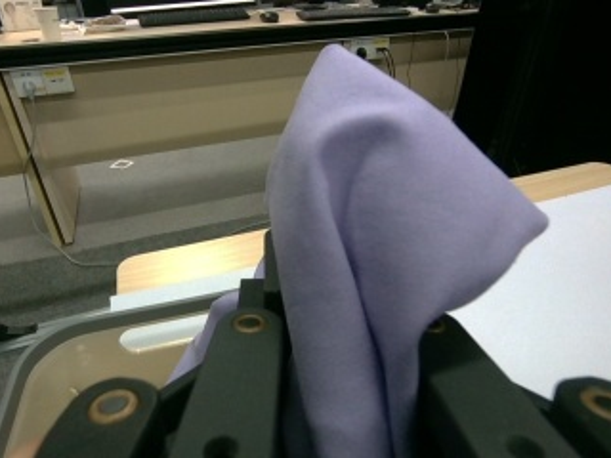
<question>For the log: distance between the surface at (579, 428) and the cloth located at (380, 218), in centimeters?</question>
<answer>3.9</answer>
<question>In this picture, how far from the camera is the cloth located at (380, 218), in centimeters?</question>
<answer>6.8</answer>
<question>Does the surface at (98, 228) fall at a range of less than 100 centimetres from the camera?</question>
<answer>no</answer>
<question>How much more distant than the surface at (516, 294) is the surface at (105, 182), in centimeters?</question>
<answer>167.7</answer>
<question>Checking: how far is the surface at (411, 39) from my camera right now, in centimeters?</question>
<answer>169.2</answer>
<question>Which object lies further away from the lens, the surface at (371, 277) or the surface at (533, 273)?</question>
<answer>surface at (533, 273)</answer>
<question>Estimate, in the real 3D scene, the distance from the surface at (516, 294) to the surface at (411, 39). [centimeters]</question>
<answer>152.9</answer>
